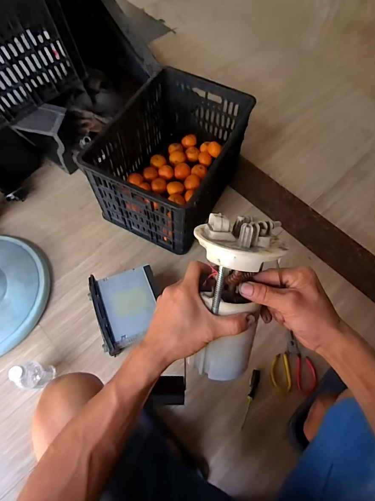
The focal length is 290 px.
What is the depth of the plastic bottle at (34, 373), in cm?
71.1
